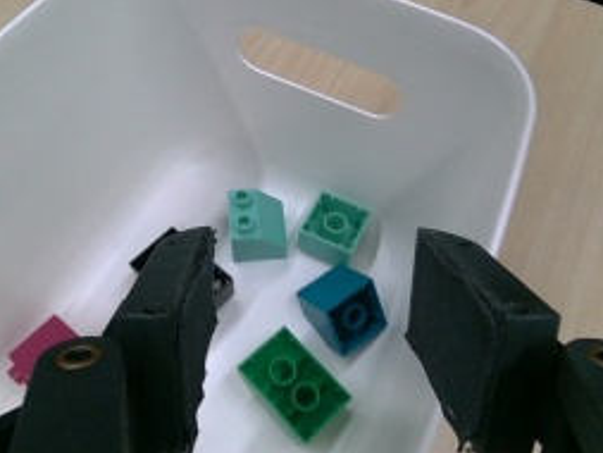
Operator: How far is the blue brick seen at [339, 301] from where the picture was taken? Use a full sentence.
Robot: The depth at the blue brick seen at [339, 301] is 25.6 centimetres.
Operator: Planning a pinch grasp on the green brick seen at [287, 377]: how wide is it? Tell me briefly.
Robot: The green brick seen at [287, 377] is roughly 3.1 centimetres across.
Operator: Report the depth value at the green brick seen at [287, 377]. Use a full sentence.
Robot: The photo places the green brick seen at [287, 377] at a depth of 25.1 centimetres.
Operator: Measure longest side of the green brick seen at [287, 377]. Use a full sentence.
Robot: Along its longest axis, the green brick seen at [287, 377] measures 4.7 centimetres.
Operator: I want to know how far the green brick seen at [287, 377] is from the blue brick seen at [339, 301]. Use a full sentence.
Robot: Measured in 3D, the distance from the green brick seen at [287, 377] to the blue brick seen at [339, 301] is 4.5 centimetres.
